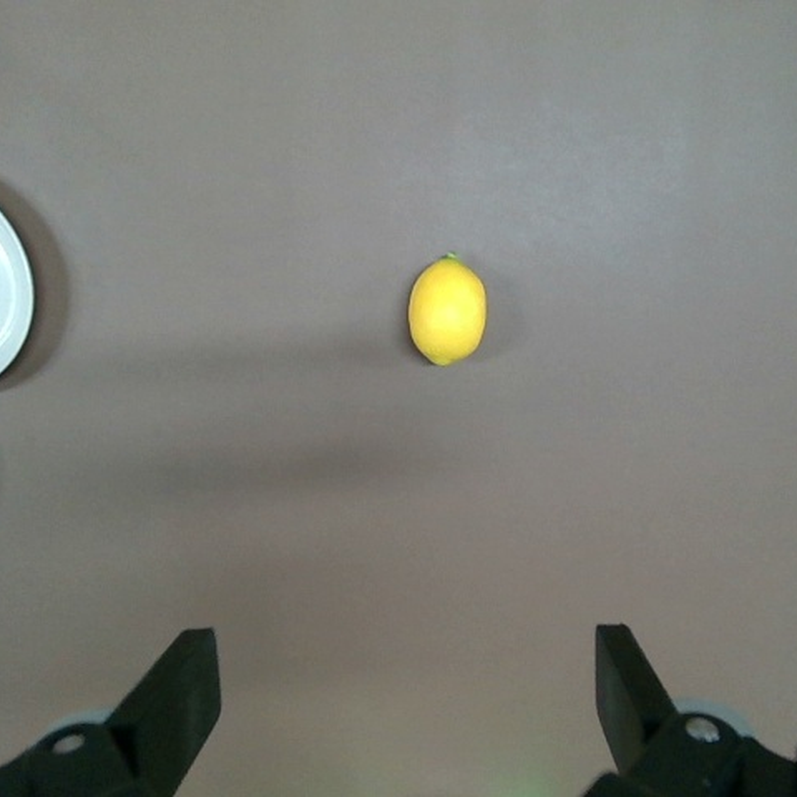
| the lemon near (x=449, y=299) length estimate (centimeters) | 9.0 |
| the lemon near (x=449, y=299) width (real) (centimeters) | 6.3 |
| camera range to the lemon near (x=449, y=299) (centimeters) | 51.1 |
